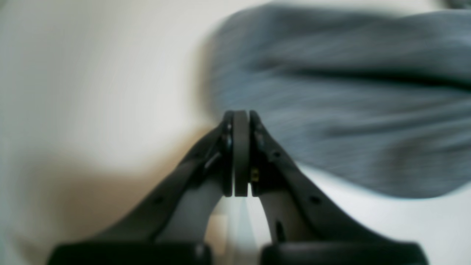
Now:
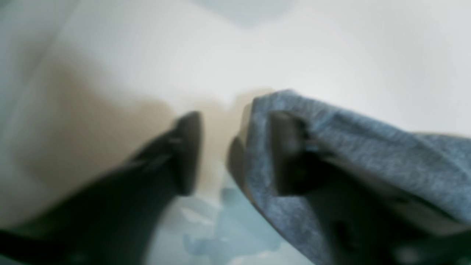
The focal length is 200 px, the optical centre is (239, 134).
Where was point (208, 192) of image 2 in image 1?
[115, 59]
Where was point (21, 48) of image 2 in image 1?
out of view
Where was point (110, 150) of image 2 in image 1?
[27, 38]
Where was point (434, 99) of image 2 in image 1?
out of view
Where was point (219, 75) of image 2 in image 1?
out of view
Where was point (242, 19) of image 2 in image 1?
out of view
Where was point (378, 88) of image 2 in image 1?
out of view
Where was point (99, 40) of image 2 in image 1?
out of view
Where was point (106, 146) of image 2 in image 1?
[24, 35]
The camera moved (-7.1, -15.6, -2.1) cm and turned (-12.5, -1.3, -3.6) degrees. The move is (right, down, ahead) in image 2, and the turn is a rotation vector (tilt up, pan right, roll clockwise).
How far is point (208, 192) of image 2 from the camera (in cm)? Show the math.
Match in image 1: (115, 59)
Lens distortion: small
Without the rotation = (115, 59) rotated by (12.5, 1.3, 3.6) degrees = (114, -3)
Parallax in y = -3 − 192 = -195 px
Pixels from centre = -3 − 134 = -137 px
Depth = (focal length × move down − pixels from centre × move ahead) ÷ parallax = (200 × (-15.6) − (-137) × (-2.1)) ÷ (-195) = (-3120 − 287.7) ÷ (-195) = -3407.7 ÷ (-195) = 17.5 cm
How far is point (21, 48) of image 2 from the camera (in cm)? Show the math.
Match in image 1: out of view, so can't triangulate
Depth by eye ≈ 19.5 cm
